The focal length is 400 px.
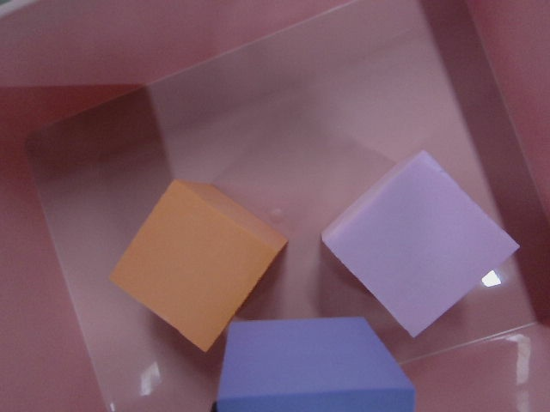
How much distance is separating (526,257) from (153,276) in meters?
0.21

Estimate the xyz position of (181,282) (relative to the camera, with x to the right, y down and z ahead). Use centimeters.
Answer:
(-4.5, 3.8, 19.1)

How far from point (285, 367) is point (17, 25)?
18.3cm

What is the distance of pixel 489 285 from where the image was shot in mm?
236

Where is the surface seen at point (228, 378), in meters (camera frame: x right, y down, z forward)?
(-0.013, 0.047, 0.106)

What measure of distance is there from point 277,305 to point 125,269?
0.320ft

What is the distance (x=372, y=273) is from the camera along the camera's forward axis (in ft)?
0.59

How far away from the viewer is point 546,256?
0.761 feet

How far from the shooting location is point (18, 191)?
0.26 m

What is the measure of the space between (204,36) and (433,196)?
158 millimetres

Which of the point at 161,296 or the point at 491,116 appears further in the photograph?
the point at 491,116

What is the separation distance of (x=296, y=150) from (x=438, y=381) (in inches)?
6.06

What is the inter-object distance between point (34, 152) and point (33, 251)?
6.7 cm

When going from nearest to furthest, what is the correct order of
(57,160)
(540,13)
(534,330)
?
(540,13) → (534,330) → (57,160)

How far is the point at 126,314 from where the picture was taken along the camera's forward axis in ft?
0.86

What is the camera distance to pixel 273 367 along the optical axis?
11.1 centimetres

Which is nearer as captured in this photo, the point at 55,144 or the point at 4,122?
the point at 4,122

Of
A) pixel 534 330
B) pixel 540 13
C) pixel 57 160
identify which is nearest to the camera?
pixel 540 13

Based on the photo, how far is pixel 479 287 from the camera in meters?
0.24

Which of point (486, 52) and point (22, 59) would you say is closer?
point (22, 59)

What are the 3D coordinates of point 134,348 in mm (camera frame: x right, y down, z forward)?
(-93, 95, 261)

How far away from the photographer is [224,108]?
0.828ft

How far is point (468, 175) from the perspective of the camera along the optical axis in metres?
0.24
